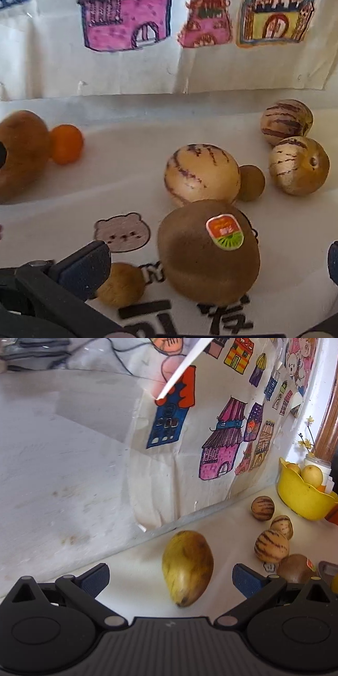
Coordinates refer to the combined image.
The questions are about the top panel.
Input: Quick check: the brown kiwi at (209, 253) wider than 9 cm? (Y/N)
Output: N
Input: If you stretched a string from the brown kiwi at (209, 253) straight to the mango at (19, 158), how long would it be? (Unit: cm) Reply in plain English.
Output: Straight-line distance, the brown kiwi at (209, 253) to the mango at (19, 158): 14.6 cm.
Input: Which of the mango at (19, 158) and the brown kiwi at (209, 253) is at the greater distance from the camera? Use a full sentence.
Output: From the camera's viewpoint, the farther of the mango at (19, 158) and the brown kiwi at (209, 253) is the mango.
